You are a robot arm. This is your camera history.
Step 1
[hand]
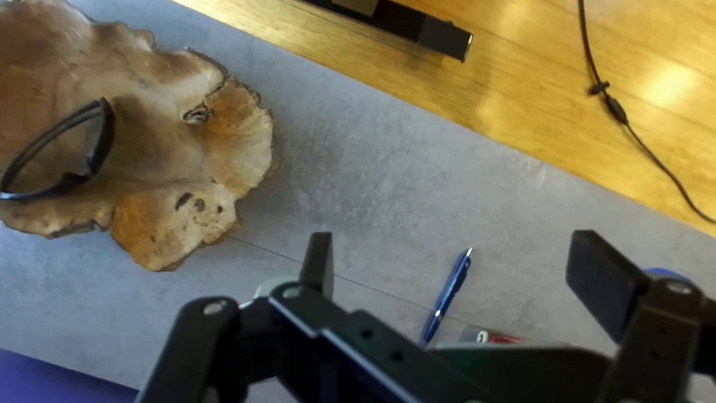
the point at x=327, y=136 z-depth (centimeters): 50.6
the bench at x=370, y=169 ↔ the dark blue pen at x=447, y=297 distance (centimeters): 18.5
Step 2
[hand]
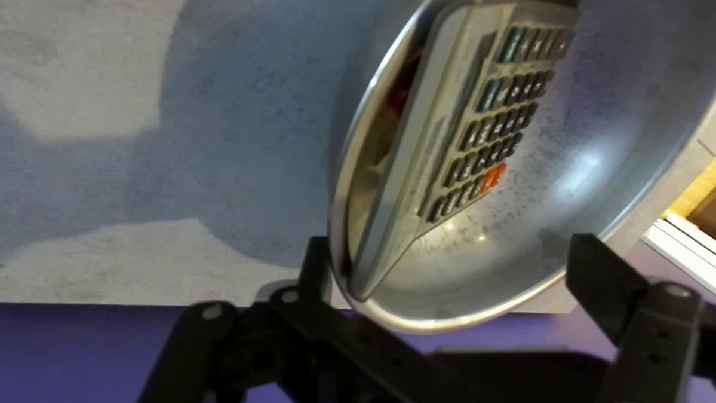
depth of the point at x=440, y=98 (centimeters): 11.9
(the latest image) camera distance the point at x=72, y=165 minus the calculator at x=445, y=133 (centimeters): 3.3
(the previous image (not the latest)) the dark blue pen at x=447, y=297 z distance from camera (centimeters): 53.9
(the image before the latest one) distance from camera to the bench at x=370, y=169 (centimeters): 51.5
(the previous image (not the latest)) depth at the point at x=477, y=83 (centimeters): 130.4
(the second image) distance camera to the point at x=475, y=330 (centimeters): 41.2
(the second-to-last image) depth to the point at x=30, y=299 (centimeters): 52.0
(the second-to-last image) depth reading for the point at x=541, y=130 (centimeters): 134.0
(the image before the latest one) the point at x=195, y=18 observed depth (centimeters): 47.8
